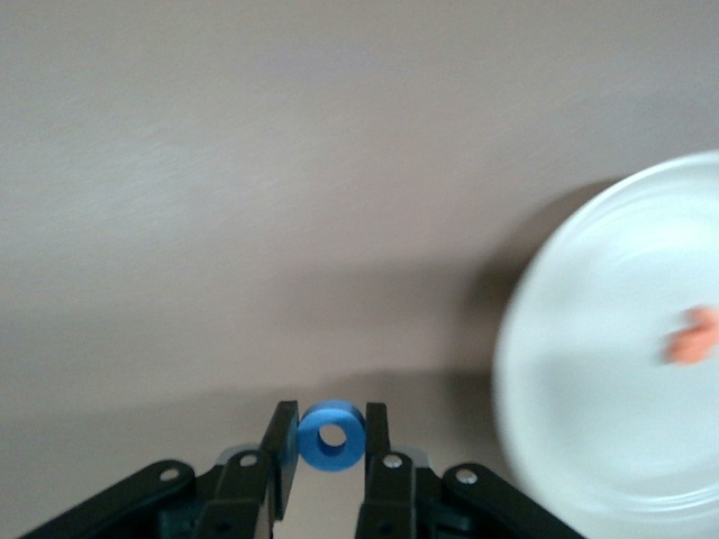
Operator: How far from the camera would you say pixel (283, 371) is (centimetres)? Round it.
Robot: ~22 cm
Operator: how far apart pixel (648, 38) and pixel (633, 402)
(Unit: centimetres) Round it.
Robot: ~18 cm
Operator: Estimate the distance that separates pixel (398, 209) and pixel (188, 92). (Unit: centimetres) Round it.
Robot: ~11 cm
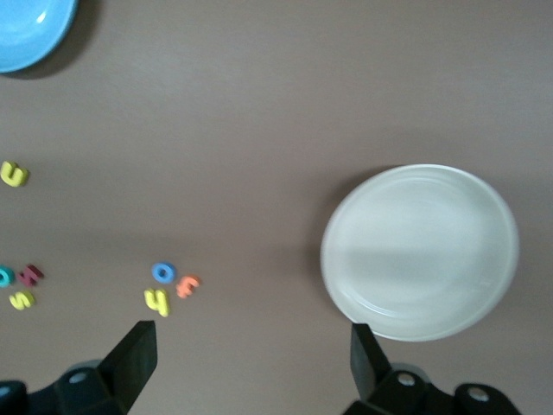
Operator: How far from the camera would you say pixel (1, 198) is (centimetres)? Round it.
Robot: ~40 cm
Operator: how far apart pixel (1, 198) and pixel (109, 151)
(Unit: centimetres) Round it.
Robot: ~16 cm
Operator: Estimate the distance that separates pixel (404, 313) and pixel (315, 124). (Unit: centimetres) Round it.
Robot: ~24 cm
